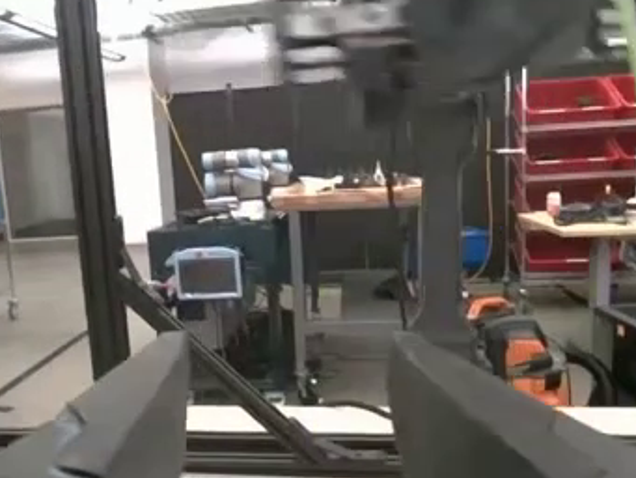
1. The surface at [517, 180] further away than the surface at [377, 357]? Yes or no?
yes
2. What's the camera depth reading for the surface at [165, 256]? A rough figure will do. Don't use digits.
two hundred seventy-two centimetres
3. How far does the surface at [534, 340] lie from the point of view of this shot? A rough figure will do. Don't use digits.
two hundred fourteen centimetres
4. Is the surface at [142, 462] in front of the surface at [349, 409], as seen from the camera? Yes or no?
yes
